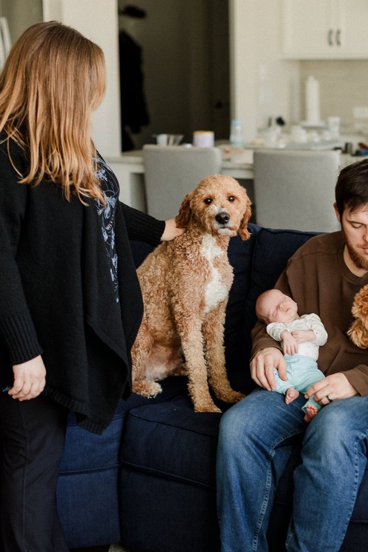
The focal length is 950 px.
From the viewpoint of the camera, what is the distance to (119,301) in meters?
2.17

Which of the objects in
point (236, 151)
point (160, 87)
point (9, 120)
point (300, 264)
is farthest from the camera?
point (160, 87)

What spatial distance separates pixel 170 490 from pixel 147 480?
7cm

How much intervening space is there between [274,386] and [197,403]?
10.4 inches

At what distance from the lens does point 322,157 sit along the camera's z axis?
407cm

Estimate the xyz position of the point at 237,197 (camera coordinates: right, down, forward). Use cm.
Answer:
(14, -21, 249)

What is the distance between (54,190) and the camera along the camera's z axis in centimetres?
193

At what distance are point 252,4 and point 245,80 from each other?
496 mm

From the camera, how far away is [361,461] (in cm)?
200

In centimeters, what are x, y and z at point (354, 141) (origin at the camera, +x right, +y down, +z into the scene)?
(113, -89, 626)

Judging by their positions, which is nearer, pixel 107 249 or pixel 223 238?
pixel 107 249

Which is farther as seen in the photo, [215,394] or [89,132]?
[215,394]

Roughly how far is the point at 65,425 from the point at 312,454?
561 millimetres

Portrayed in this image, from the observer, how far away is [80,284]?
198 cm

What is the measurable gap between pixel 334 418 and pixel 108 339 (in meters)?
0.51

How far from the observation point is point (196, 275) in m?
2.50

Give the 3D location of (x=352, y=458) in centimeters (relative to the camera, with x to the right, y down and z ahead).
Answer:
(36, 38, 197)

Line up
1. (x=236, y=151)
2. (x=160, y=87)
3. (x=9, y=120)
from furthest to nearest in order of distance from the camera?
(x=160, y=87) → (x=236, y=151) → (x=9, y=120)

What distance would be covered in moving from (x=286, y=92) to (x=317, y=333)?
4843 millimetres

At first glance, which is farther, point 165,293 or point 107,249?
point 165,293

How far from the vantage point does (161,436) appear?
7.55 ft

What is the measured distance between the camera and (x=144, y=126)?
781cm

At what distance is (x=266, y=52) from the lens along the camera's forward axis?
6600 mm
